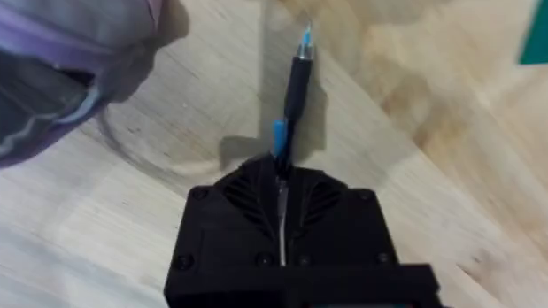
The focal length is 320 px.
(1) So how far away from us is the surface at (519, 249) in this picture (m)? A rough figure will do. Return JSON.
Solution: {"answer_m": 0.28}
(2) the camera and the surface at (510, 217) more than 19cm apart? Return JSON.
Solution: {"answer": true}
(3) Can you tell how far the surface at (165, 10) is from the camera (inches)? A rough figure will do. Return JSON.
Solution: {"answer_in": 7}
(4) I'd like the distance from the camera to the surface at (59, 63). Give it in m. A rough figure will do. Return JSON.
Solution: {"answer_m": 0.10}
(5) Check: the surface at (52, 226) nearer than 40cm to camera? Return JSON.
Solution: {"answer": true}
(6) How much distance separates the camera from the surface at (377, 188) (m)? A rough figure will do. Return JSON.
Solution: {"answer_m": 0.23}
